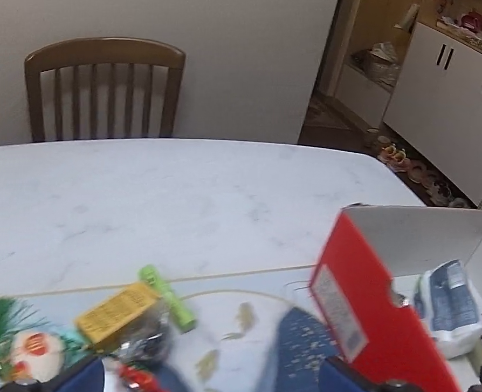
**What's the range from the camera to the marble table near (61, 202)? A rough figure will do.**
47 centimetres

**What is the range offset of the wooden chair near (105, 88) behind the spot at pixel (174, 217)? A rough figure will do.**
64 centimetres

**Taking depth into account, what's the distance between the wooden chair near (105, 88) and the marble table near (61, 202)? A rough figure will do.**
76 centimetres

**Is the spot at pixel (124, 97) less than 63 centimetres out from the lens?**
No

**Give the 3D distance separating the spot at pixel (99, 229) and the spot at pixel (174, 217). A rough figure will do.**
10 centimetres

**Give me the direct distance from the spot at pixel (169, 277) to the spot at pixel (16, 132). A rough figure will do.**
104 centimetres

**Estimate the true distance between the spot at pixel (124, 97) and the spot at pixel (252, 63). A rough figure will do.**
45 centimetres

**Can you tell how far the spot at pixel (99, 229) is from the camera? A rough figure will do.**
45 centimetres

